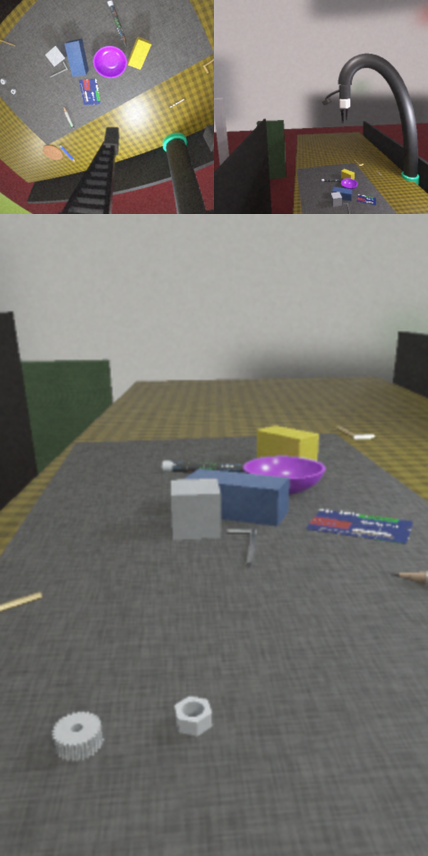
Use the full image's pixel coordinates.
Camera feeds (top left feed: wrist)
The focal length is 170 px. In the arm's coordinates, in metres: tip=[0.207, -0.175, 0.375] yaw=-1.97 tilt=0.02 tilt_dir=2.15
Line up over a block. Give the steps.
Block: pixel (139, 52)
Going straight down, the gripper lands at: (141, 46)
Error right in the picture ~ -0.005 m
Error up in the picture ~ -0.014 m
Picture right, in the arm's axes = (cos(yaw), sin(yaw)) = (cos(-1.97), sin(-1.97)) = (-0.389, -0.921)
Picture up, in the arm's axes = (-sin(yaw), cos(yaw)) = (0.921, -0.389)
Move = error right * picture right + error up * picture up = -0.005 * (-0.389, -0.921) + (-0.014) * (0.921, -0.389) = (-0.011, 0.010) m
Goal = tip + move = (0.207, -0.175) + (-0.011, 0.010) = (0.196, -0.165) m
Length of the move = sqrt((-0.011)**2 + 0.010**2) = 0.015 m
Lined up before the move (within 0.02 m)? 0.015 < 0.02, so yes
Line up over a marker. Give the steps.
Marker: pixel (117, 23)
Going straight down, the gripper lands at: (141, 46)
Error right in the picture ~ -0.059 m
Error up in the picture ~ 0.054 m
Picture right, in the arm's axes = (cos(yaw), sin(yaw)) = (cos(-1.97), sin(-1.97)) = (-0.389, -0.921)
Picture up, in the arm's axes = (-sin(yaw), cos(yaw)) = (0.921, -0.389)
Move = error right * picture right + error up * picture up = -0.059 * (-0.389, -0.921) + 0.054 * (0.921, -0.389) = (0.073, 0.033) m
Goal = tip + move = (0.207, -0.175) + (0.073, 0.033) = (0.280, -0.142) m
Length of the move = sqrt(0.073**2 + 0.033**2) = 0.080 m
Lined up before the move (within 0.02 m)? 0.080 >= 0.02, so no
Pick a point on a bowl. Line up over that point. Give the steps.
Bowl: pixel (109, 62)
Going straight down, the gripper lands at: (141, 46)
Error right in the picture ~ -0.082 m
Error up in the picture ~ -0.052 m
Picture right, in the arm's axes = (cos(yaw), sin(yaw)) = (cos(-1.97), sin(-1.97)) = (-0.389, -0.921)
Picture up, in the arm's axes = (-sin(yaw), cos(yaw)) = (0.921, -0.389)
Move = error right * picture right + error up * picture up = -0.082 * (-0.389, -0.921) + (-0.052) * (0.921, -0.389) = (-0.016, 0.096) m
Goal = tip + move = (0.207, -0.175) + (-0.016, 0.096) = (0.191, -0.079) m
Length of the move = sqrt((-0.016)**2 + 0.096**2) = 0.097 m
Lined up before the move (within 0.02 m)? 0.097 >= 0.02, so no
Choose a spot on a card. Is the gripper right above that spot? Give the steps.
Card: pixel (90, 91)
Going straight down, the gripper lands at: (141, 46)
Error right in the picture ~ -0.145 m
Error up in the picture ~ -0.145 m
Picture right, in the arm's axes = (cos(yaw), sin(yaw)) = (cos(-1.97), sin(-1.97)) = (-0.389, -0.921)
Picture up, in the arm's axes = (-sin(yaw), cos(yaw)) = (0.921, -0.389)
Move = error right * picture right + error up * picture up = -0.145 * (-0.389, -0.921) + (-0.145) * (0.921, -0.389) = (-0.077, 0.190) m
Goal = tip + move = (0.207, -0.175) + (-0.077, 0.190) = (0.130, 0.015) m
Length of the move = sqrt((-0.077)**2 + 0.190**2) = 0.205 m
Lined up (within 0.02 m)? 0.205 >= 0.02, so no
